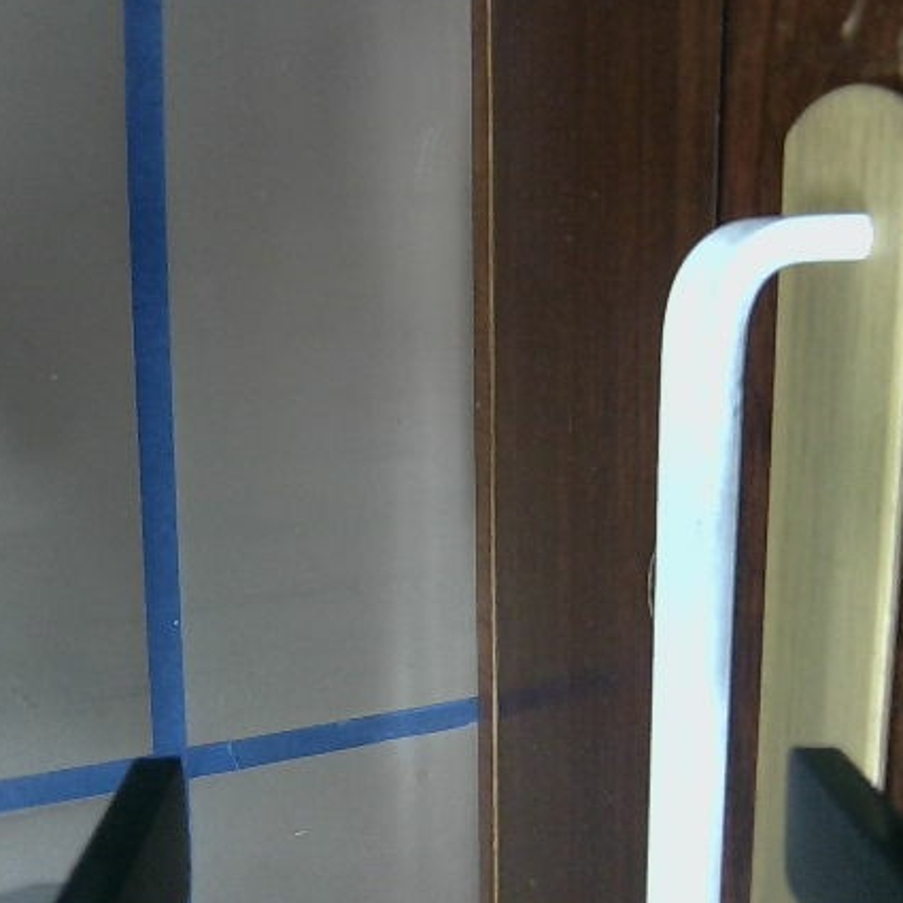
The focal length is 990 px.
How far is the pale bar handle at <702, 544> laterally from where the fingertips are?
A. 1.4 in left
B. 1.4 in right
B
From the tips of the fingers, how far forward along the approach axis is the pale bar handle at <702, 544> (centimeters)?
0.6 cm
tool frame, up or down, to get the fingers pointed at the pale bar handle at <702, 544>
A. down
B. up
B
